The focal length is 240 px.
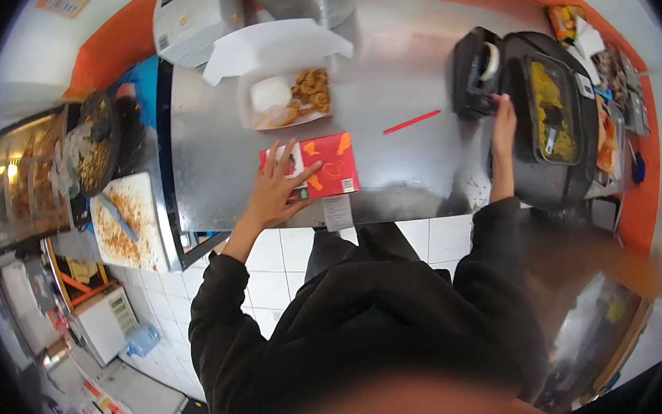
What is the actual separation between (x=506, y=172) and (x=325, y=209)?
0.371 metres

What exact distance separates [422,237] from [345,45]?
1.235 metres

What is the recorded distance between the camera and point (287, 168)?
1.435 feet

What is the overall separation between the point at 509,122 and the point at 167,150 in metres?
0.784

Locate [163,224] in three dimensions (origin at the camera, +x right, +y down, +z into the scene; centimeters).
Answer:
(-47.5, 5.4, 55.5)

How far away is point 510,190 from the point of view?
336mm

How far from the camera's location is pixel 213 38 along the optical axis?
343mm

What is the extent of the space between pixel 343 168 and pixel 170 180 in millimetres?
466

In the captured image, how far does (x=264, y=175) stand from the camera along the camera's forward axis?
435 millimetres

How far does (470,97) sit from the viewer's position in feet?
1.287

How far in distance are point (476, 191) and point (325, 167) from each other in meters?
0.371

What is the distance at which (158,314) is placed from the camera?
173.7 centimetres

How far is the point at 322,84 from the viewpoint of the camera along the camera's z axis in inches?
17.19

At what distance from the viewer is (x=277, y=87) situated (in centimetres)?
42.6

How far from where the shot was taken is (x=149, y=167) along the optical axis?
0.530 m

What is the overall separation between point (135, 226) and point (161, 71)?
469 mm

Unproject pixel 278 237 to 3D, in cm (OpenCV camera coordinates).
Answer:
(-32.2, 18.6, 142.5)

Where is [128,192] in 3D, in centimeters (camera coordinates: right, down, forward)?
(-62.0, -3.4, 53.4)
